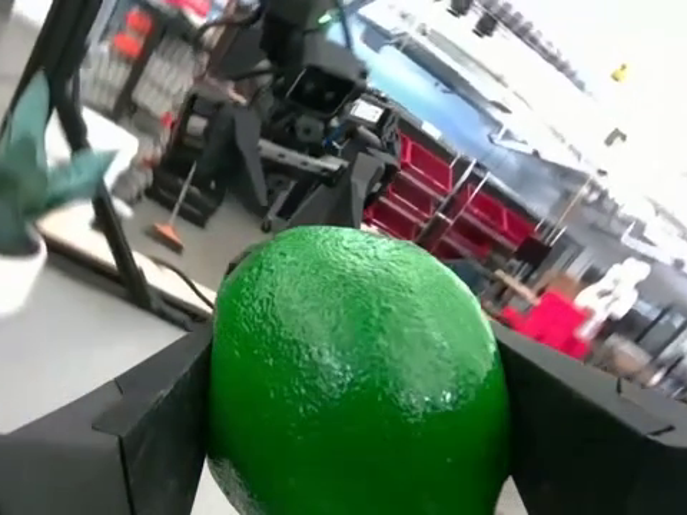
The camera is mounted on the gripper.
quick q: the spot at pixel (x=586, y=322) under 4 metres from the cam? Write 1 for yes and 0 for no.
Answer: 1
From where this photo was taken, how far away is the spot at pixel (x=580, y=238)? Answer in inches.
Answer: It's 192.6 inches away.
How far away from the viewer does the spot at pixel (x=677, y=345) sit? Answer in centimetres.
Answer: I'd say 475.7 centimetres.
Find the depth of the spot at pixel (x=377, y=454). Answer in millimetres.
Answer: The depth is 74 millimetres.
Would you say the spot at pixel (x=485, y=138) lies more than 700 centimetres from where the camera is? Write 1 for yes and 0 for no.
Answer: 0
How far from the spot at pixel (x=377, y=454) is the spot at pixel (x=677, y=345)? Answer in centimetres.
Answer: Estimated: 573.5 centimetres.
